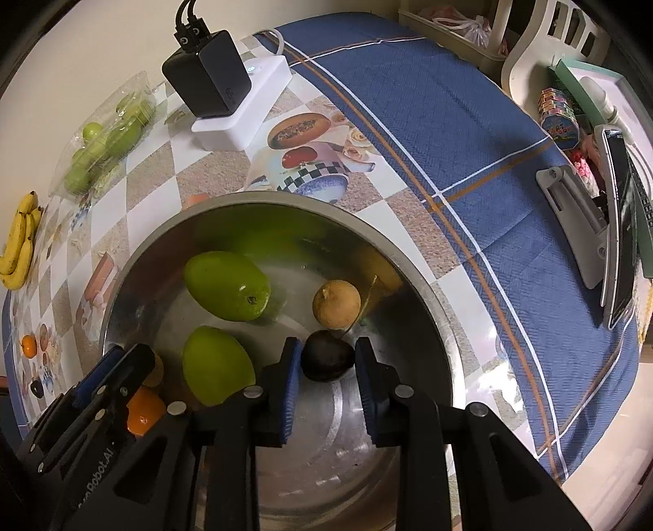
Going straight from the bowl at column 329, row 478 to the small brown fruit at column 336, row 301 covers 0.115 m.
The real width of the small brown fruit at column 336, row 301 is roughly 0.024 m.
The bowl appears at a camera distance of 0.123 m.
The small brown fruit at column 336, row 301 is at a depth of 0.123 m.
